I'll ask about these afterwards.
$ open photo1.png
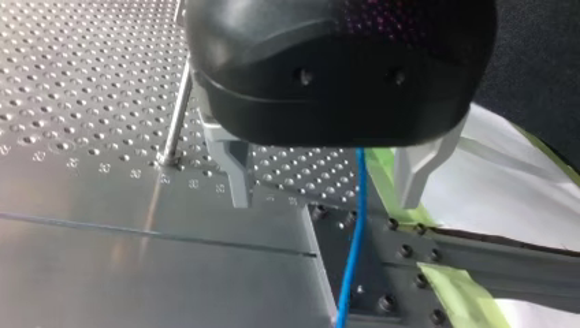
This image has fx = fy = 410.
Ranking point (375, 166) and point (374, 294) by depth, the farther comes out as point (375, 166).
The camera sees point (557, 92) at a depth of 74.4cm.
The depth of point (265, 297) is 25.1cm.
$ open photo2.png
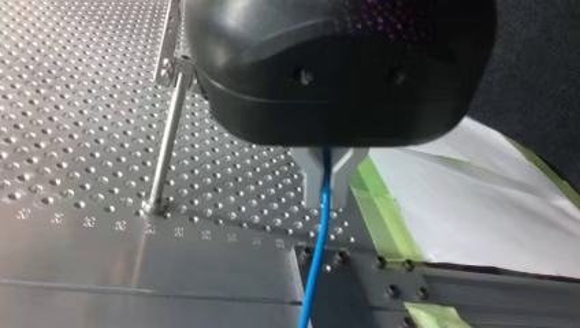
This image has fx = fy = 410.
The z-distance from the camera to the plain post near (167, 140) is 28.3cm.
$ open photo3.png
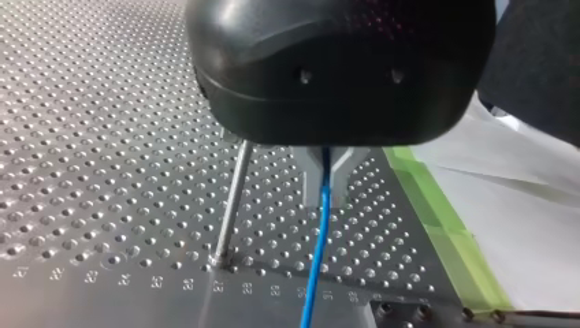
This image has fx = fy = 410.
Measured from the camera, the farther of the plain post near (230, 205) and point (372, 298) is point (372, 298).
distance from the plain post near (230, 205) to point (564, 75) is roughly 71.6cm
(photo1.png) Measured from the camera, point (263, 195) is 32.6cm away.
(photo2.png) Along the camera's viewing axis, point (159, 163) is 29.5cm out.
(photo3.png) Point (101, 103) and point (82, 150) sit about 8.7cm from each other.
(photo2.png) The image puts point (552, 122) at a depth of 74.6cm.
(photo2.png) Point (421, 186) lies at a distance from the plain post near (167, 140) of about 32.8cm.
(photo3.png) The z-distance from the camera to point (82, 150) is 35.8cm.
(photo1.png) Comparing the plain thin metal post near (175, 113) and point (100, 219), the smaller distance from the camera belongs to point (100, 219).
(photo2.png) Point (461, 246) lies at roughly 43.2cm from the camera.
